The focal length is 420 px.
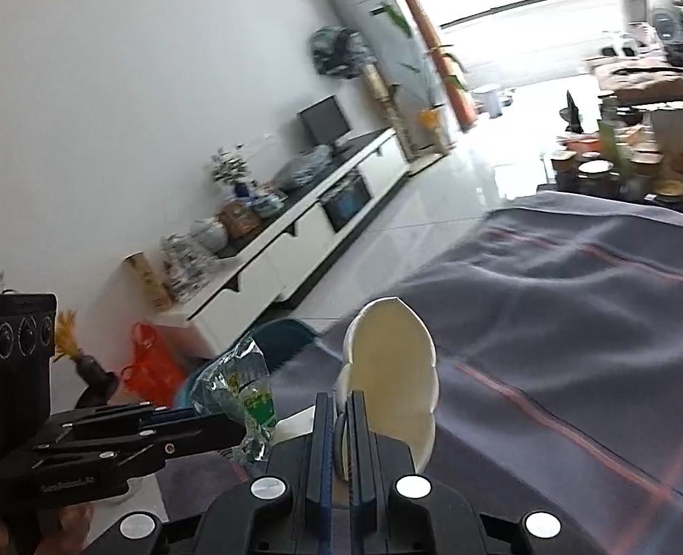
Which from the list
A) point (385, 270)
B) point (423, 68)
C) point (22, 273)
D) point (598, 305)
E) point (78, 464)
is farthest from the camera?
point (423, 68)

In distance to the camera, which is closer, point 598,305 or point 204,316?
point 598,305

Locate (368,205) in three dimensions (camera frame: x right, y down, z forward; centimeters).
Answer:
(16.3, -42.7, 248.7)

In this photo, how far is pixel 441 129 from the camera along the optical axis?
3.073 meters

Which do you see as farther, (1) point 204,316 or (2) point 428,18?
(2) point 428,18

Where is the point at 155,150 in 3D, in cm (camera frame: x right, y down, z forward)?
(-90.3, -62.8, 184.8)

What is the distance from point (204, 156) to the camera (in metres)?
2.062

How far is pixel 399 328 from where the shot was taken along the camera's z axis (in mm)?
160

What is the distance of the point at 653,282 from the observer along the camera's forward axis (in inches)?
8.84

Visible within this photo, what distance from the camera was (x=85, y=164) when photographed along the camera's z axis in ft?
5.183

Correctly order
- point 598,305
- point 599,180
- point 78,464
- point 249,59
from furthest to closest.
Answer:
point 249,59
point 599,180
point 598,305
point 78,464

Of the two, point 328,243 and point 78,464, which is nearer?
point 78,464

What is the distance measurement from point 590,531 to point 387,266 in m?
1.900

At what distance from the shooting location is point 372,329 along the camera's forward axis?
153 mm

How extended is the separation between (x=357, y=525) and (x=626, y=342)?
0.210 meters

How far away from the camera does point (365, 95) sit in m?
3.125

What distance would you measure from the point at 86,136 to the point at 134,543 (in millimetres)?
2012

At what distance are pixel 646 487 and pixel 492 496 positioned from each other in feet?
0.251

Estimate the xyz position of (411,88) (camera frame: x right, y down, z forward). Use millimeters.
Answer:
(544, -1476, 3015)

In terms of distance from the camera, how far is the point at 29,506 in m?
0.120

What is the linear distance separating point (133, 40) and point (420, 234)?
1851 millimetres

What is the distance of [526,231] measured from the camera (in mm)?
350
